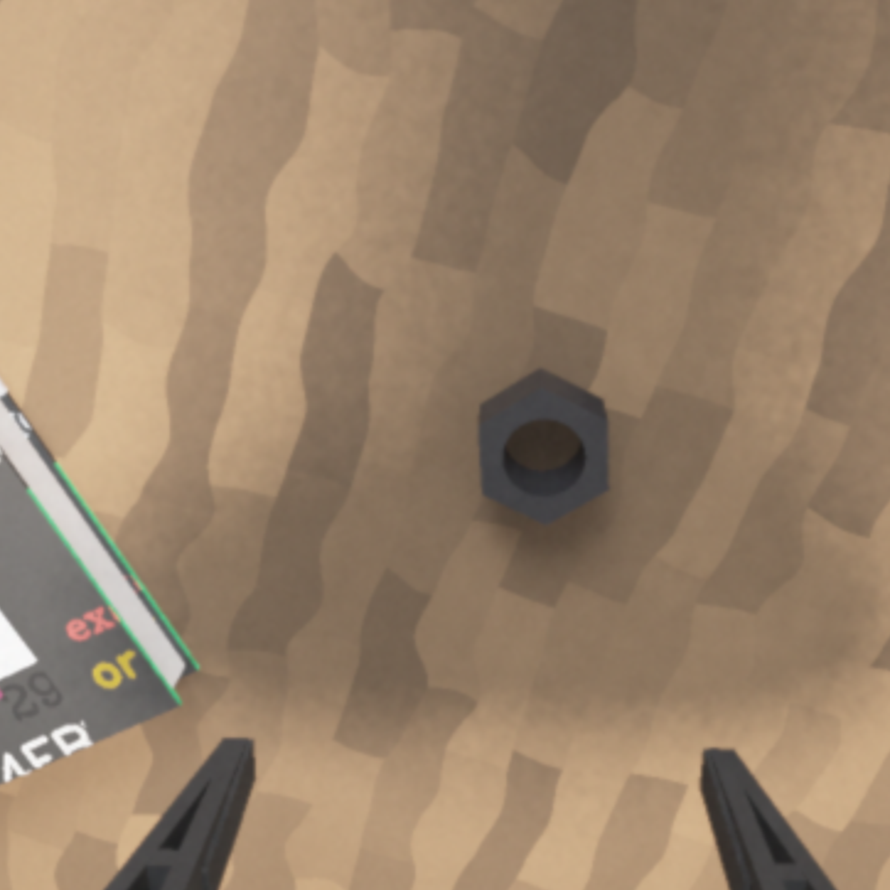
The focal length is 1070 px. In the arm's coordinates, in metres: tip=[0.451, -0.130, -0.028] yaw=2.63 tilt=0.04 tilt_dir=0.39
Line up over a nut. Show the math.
Nut: pixel (561, 480)
Spot straight below the gripper: (482, 673)
Offset right in the image ≈ 0.011 m
Offset up in the image ≈ 0.039 m
Image right, in the arm's axes = (cos(yaw), sin(yaw)) = (cos(2.63), sin(2.63)) = (-0.872, 0.490)
Image up, in the arm's axes = (-sin(yaw), cos(yaw)) = (-0.490, -0.872)
Move = offset right × image right + offset up × image up = 0.011 × (-0.872, 0.490) + 0.039 × (-0.490, -0.872) = (-0.029, -0.029) m
Goal = tip + move = (0.451, -0.130) + (-0.029, -0.029) = (0.422, -0.159) m
Distance to move = √((-0.029)² + (-0.029)²) = 0.041 m
Lined up before the move (within 0.02 m)? 0.041 ≥ 0.02, so no
